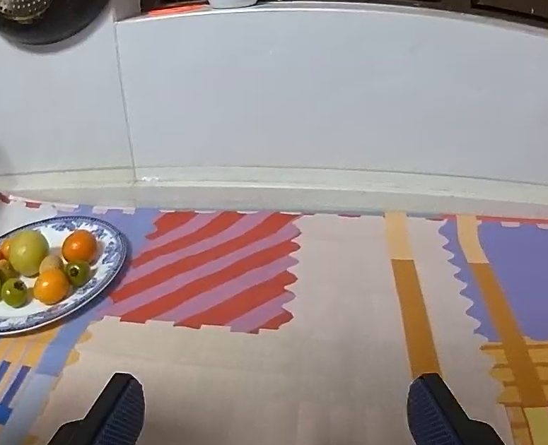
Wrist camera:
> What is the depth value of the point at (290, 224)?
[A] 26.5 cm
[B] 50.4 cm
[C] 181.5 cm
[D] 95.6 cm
B
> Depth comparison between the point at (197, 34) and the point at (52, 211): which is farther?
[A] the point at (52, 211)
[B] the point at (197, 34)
A
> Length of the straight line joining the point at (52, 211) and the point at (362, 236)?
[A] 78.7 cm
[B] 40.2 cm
B
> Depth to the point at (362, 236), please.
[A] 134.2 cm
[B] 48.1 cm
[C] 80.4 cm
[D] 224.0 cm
B
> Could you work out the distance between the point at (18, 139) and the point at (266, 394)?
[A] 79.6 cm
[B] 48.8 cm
B
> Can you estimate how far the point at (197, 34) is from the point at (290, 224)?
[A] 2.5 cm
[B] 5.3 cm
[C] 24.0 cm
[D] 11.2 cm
C
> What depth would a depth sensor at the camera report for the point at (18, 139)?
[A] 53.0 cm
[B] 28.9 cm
A
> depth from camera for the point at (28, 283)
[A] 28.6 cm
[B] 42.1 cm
B
